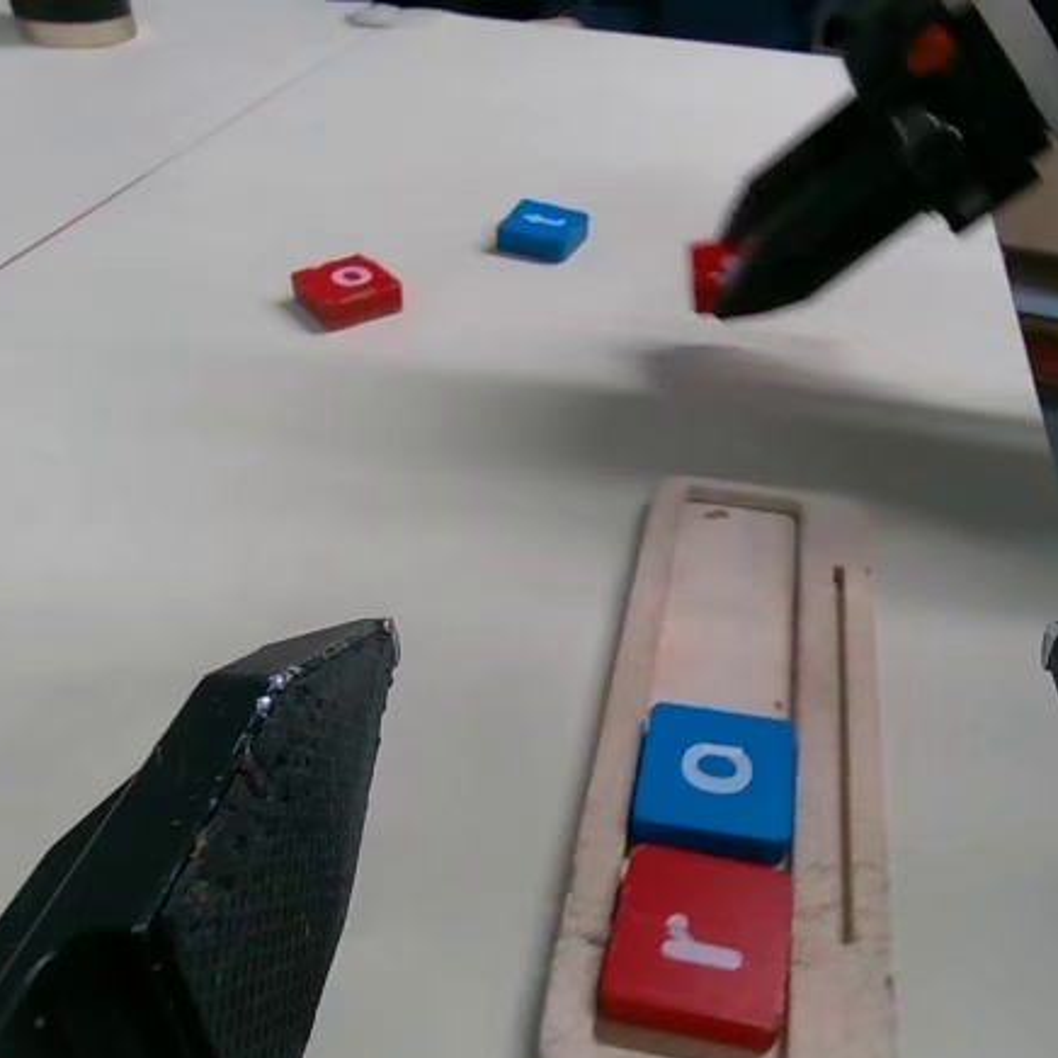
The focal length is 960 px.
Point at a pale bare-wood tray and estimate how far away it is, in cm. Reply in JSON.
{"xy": [751, 593], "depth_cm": 25.1}
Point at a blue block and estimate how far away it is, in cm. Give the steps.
Location: (719, 770)
Endpoints: (639, 771), (792, 793)
Span in pixels = √((792 - 639)² + (793 - 771)²) = 155 px
Actual span ≈ 3.1 cm
Distance from the camera = focal length · actual span / span in pixels = 960 · 3.1 / 155 = 19.2 cm
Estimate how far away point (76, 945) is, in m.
0.055
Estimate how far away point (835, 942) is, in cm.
17.7
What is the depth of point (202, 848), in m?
0.061
